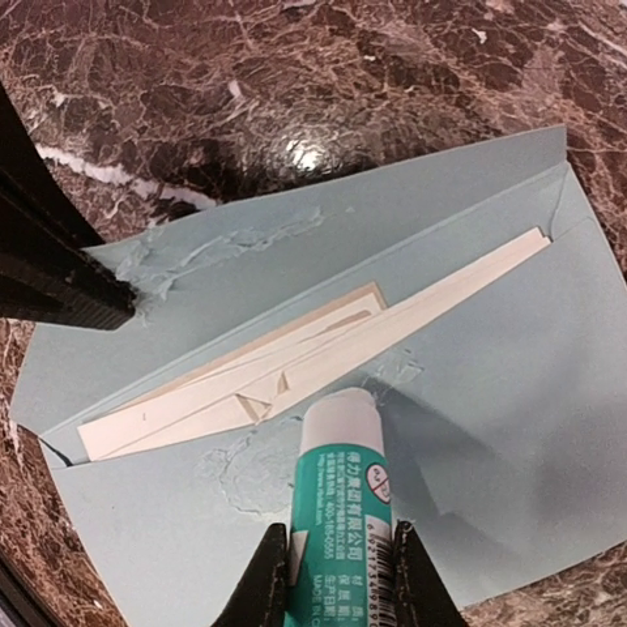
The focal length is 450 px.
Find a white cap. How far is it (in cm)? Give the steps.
Pixel: (342, 417)
Edges: (304, 420), (381, 422)
Size in pixels = √((381 - 304)² + (422 - 420)²) = 77 px
True size ≈ 2.0 cm
Depth = focal length × true size / size in pixels = 450 × 2.0 / 77 = 11.7 cm
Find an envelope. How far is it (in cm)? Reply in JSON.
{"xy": [534, 456], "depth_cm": 11.3}
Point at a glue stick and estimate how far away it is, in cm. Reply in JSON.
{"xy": [340, 542], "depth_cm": 8.0}
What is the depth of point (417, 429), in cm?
12.0
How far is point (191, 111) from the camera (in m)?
0.139
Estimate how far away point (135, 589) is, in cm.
14.9
